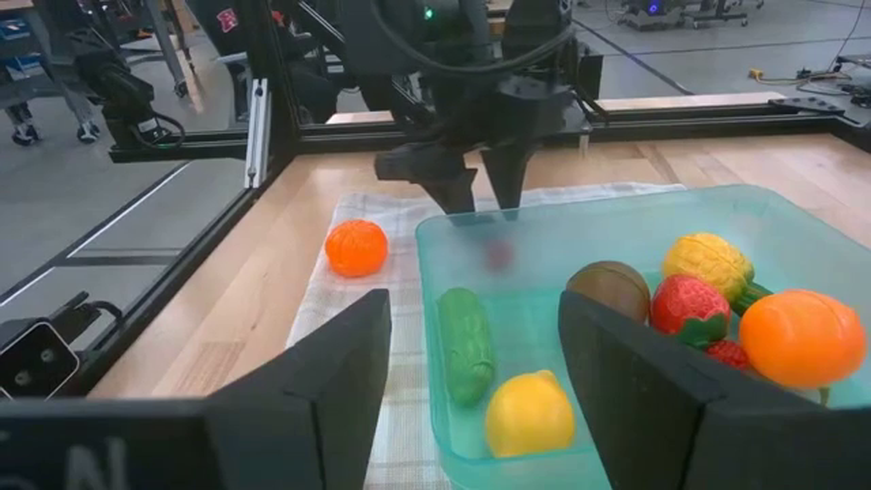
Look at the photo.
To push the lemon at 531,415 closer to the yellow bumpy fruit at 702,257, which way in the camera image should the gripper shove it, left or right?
right
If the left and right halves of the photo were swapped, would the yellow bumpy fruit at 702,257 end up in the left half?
yes
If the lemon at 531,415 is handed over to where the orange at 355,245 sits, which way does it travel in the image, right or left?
left
